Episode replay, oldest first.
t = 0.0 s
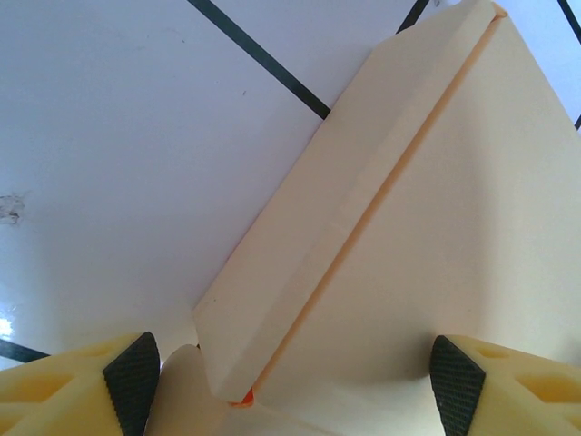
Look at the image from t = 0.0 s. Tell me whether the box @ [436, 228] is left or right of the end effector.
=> Right
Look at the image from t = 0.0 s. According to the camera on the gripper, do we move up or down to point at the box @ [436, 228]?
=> Up
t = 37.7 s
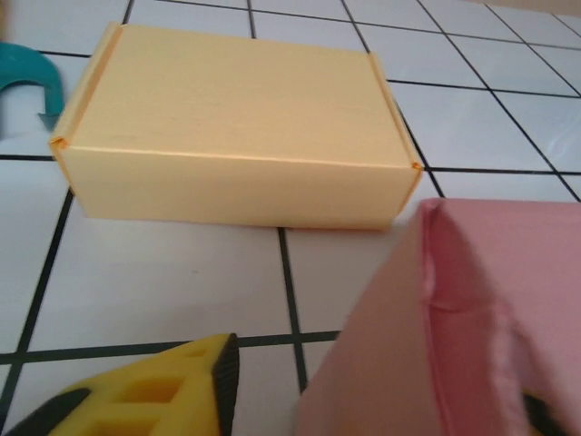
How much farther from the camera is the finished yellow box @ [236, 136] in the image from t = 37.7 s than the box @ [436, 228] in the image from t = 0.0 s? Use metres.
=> 0.064 metres
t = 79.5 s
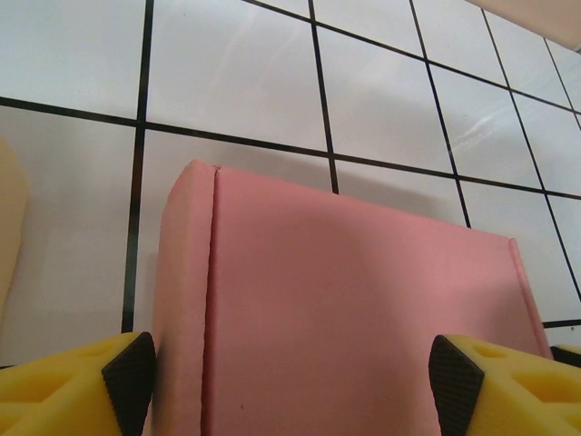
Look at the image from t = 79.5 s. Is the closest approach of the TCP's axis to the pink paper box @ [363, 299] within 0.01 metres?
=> No
